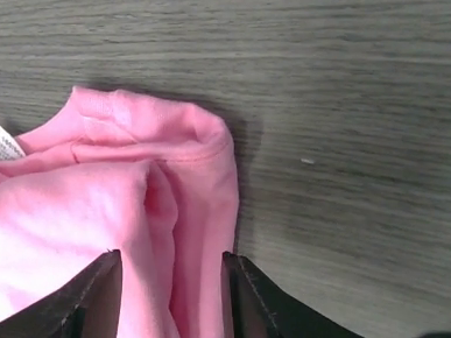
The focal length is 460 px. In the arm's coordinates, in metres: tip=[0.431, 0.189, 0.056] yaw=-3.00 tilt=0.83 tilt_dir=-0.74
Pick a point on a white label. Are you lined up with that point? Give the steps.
White label: at (4, 150)
Going straight down, the gripper lands at: (208, 245)
Error right in the image ≈ -0.118 m
Error up in the image ≈ 0.024 m
Image right, in the arm's axes = (cos(yaw), sin(yaw)) = (cos(-3.00), sin(-3.00)) = (-0.990, -0.141)
Image up, in the arm's axes = (-sin(yaw), cos(yaw)) = (0.141, -0.990)
Move = error right × image right + error up × image up = -0.118 × (-0.990, -0.141) + 0.024 × (0.141, -0.990) = (0.120, -0.007) m
Target = tip + move = (0.431, 0.189) + (0.120, -0.007) = (0.551, 0.182) m
Length of the move = √(0.120² + (-0.007)²) = 0.120 m
Lined up (within 0.02 m)? 0.120 ≥ 0.02, so no
